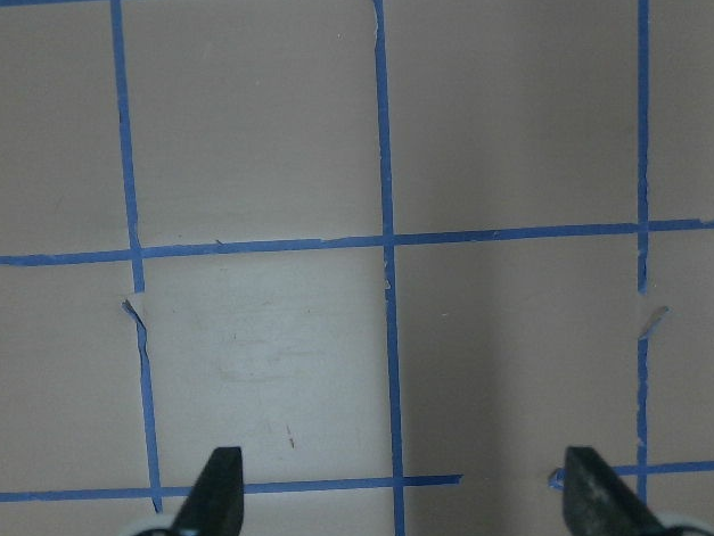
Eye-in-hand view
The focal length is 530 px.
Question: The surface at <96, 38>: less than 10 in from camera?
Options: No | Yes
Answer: No

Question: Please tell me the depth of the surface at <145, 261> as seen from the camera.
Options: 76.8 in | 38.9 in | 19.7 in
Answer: 19.7 in

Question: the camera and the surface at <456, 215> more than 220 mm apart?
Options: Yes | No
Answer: Yes

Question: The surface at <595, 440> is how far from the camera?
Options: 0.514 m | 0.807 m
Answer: 0.514 m

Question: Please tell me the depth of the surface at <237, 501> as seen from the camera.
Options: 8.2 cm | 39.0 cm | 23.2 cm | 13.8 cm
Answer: 13.8 cm

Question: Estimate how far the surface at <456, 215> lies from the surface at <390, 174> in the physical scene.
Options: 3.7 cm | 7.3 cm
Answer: 7.3 cm

